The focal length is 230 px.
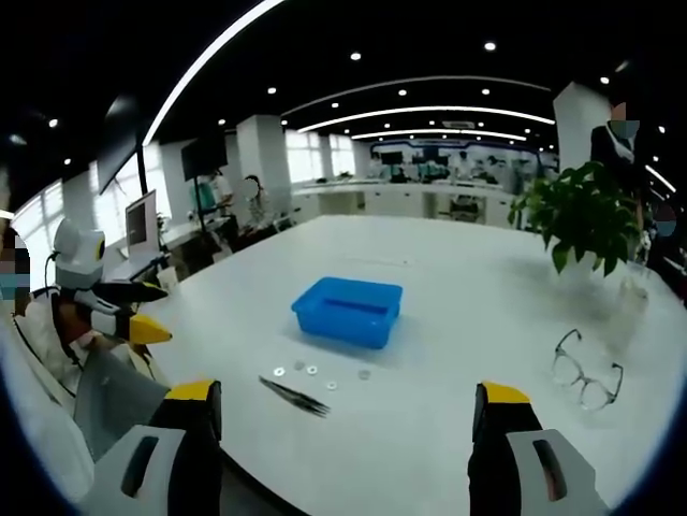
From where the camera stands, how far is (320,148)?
17.780 feet

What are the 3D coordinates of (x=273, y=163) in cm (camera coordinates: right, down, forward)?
(-142.8, -220.6, 392.0)

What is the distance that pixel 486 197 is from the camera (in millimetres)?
2114

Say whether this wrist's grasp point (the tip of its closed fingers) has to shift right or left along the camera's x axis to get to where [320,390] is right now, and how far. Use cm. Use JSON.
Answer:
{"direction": "left", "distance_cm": 3.8}

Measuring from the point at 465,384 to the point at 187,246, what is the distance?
291.8cm

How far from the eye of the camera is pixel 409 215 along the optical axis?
2.641 meters

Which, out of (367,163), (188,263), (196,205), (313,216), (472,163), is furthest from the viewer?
(367,163)

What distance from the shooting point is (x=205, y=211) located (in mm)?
1625

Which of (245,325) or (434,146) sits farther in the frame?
(434,146)

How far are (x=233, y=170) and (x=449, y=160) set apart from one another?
16.149 feet

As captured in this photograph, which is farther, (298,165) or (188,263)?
(298,165)

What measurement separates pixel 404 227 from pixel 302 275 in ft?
1.775

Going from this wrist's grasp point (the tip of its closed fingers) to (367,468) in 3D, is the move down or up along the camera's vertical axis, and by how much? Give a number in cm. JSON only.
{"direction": "down", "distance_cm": 13.7}

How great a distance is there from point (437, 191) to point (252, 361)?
2.824 meters

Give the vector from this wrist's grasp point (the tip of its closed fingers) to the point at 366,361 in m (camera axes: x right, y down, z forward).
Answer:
(0.026, 0.064, 0.193)

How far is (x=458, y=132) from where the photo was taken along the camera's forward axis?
422.9 centimetres

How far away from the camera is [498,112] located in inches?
108.43

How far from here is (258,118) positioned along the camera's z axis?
10.848 ft

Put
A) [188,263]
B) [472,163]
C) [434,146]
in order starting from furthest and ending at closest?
[434,146]
[472,163]
[188,263]

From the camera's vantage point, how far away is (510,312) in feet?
1.185

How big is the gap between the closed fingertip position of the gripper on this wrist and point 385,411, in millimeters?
158

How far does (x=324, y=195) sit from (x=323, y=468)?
11.580ft

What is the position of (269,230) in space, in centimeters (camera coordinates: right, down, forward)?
(-78.9, -47.4, 224.1)

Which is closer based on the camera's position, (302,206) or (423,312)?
(423,312)

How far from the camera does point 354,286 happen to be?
0.438 metres

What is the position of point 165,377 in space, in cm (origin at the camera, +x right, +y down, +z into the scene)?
(-32.4, 18.3, 28.3)

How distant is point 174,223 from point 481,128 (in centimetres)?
694.9
